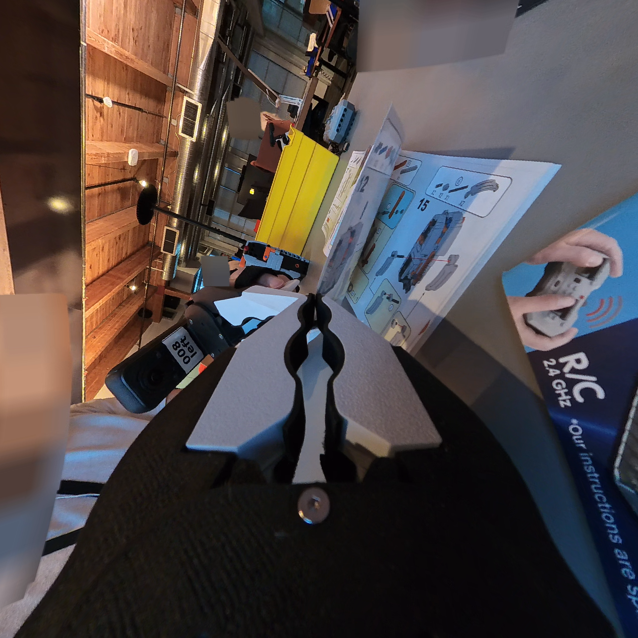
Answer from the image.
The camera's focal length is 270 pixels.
Need the closer of pixel <266, 294> and pixel <76, 263> to the camera.
Options: pixel <76, 263> | pixel <266, 294>
Answer: pixel <266, 294>
Which one is closer up, pixel <516, 129> or pixel <122, 6>?
Options: pixel <122, 6> | pixel <516, 129>
Answer: pixel <516, 129>
Camera-wise, pixel <418, 321> or pixel <609, 164>, which is closer?
Options: pixel <418, 321> | pixel <609, 164>
Answer: pixel <609, 164>
